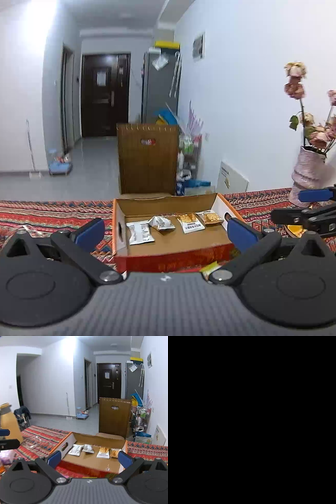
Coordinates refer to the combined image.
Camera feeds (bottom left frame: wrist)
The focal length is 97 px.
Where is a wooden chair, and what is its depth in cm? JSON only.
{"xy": [113, 418], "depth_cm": 115.4}
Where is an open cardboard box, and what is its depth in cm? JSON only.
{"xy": [69, 439], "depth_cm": 55.5}
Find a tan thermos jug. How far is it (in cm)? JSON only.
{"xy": [9, 421], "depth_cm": 47.5}
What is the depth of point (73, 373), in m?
2.455
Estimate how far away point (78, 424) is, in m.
2.673
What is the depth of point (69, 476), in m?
0.378
